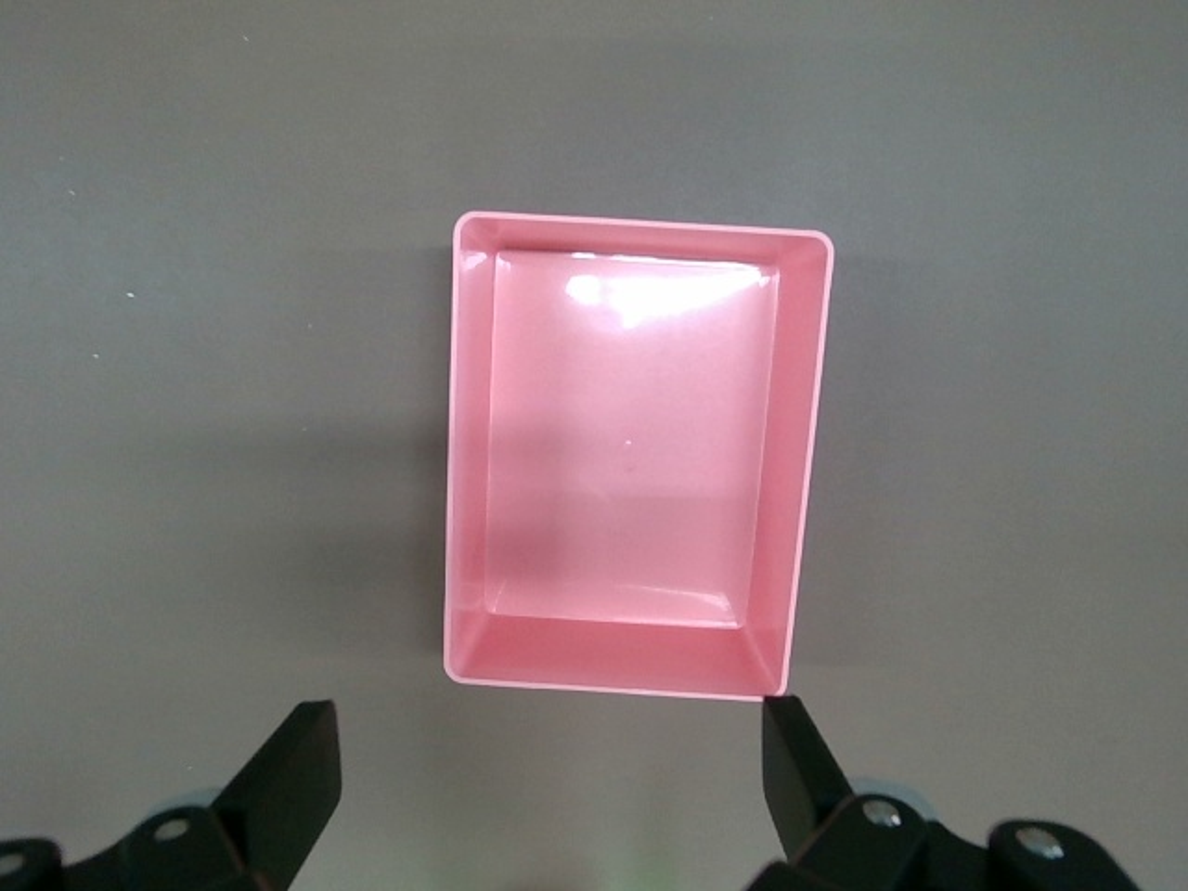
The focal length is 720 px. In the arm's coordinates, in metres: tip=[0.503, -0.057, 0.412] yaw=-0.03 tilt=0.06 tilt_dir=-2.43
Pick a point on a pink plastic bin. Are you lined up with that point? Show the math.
Pink plastic bin: at (637, 361)
Where the gripper would land: (601, 442)
Error right in the image: about 0.029 m
Error up in the image: about 0.065 m
Image right, in the arm's axes = (cos(yaw), sin(yaw)) = (cos(-0.03), sin(-0.03)) = (1.000, -0.030)
Image up, in the arm's axes = (-sin(yaw), cos(yaw)) = (0.030, 1.000)
Move = error right * image right + error up * image up = 0.029 * (1.000, -0.030) + 0.065 * (0.030, 1.000) = (0.031, 0.064) m
Target = tip + move = (0.503, -0.057) + (0.031, 0.064) = (0.534, 0.007) m
Distance to move = sqrt(0.031^2 + 0.064^2) = 0.071 m
Lined up (within 0.02 m)? 0.071 >= 0.02, so no
